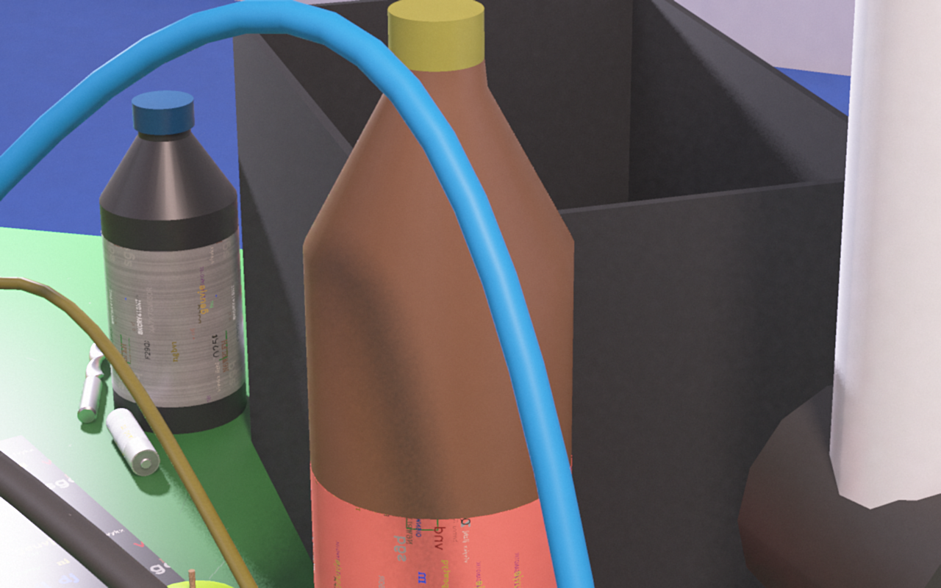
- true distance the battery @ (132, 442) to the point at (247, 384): 4.2 in.
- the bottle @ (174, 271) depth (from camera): 43.9 in.
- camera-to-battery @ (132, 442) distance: 43.6 in.
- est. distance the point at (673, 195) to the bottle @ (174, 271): 9.6 in.
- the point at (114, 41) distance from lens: 170.2 in.
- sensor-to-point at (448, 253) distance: 27.7 in.
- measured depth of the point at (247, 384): 47.3 in.
